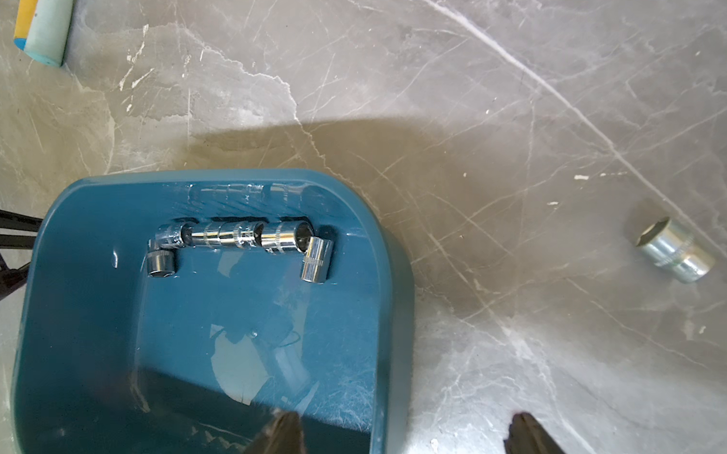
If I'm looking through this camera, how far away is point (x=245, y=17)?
27 centimeters

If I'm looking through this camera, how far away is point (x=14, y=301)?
36 centimeters

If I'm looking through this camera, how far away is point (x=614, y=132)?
15 centimeters

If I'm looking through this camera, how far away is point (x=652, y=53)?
15 centimeters

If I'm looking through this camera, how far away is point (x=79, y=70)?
37 centimeters

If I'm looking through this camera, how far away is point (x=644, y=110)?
15 centimeters

